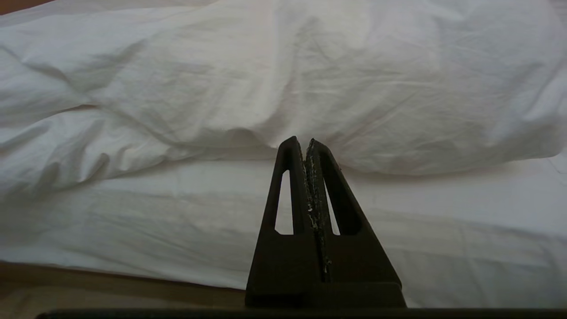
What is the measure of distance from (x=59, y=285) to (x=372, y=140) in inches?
39.05

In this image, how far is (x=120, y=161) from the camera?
0.40m

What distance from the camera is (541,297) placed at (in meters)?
0.39

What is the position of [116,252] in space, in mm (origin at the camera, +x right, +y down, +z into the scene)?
(-298, 164, 507)

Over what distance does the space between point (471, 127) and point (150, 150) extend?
1.276 ft

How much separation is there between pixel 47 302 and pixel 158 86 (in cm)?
86.1

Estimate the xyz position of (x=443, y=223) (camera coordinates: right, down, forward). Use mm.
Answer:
(207, 82, 371)

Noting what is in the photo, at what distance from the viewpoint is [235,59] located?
1.047 ft

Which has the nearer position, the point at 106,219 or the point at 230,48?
the point at 230,48

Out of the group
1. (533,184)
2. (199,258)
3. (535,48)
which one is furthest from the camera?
(199,258)

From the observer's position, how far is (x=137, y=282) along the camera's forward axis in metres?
0.75

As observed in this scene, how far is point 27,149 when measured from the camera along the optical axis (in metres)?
0.39

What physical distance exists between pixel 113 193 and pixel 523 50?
1.744ft

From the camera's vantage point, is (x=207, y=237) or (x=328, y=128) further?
(x=207, y=237)

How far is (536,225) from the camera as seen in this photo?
0.36 meters

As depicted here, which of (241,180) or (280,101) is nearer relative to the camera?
(280,101)

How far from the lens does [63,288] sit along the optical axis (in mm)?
832

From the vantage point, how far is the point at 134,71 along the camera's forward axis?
337mm

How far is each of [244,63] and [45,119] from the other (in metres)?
0.30

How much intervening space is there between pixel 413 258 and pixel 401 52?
277 mm

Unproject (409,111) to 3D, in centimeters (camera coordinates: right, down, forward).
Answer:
(12.2, -4.8, 28.0)

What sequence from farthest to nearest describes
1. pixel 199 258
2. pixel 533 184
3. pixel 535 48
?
pixel 199 258
pixel 533 184
pixel 535 48

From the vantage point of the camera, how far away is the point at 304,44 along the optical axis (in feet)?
0.99
